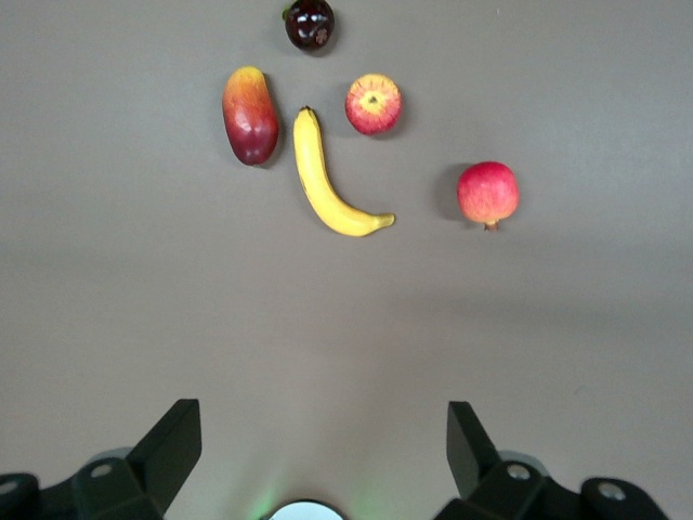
Question: In the wrist cam view, is the banana at [344, 219] up or down from where the gripper points, and by how much in inches? Leave out the unit. Count down as positive.
Answer: -3.4

Question: pointing at the pomegranate at [487, 186]: required horizontal and vertical move
(in inches) Leave out the unit. Positive means right and down.
Answer: [+6.9, -4.9]

Question: Horizontal alignment with the apple at [374, 98] requires moving which way, left or right?
Answer: right

Question: In which direction and by how much should the end effector translate sideways to align with the banana at [344, 219] in inches? Leave out the unit. Positive means right.
Answer: +0.1

Question: For alignment with the apple at [374, 98], how much vertical motion in the tool frame does the gripper need in inches? Leave out the unit. Positive means down.
Answer: -9.1

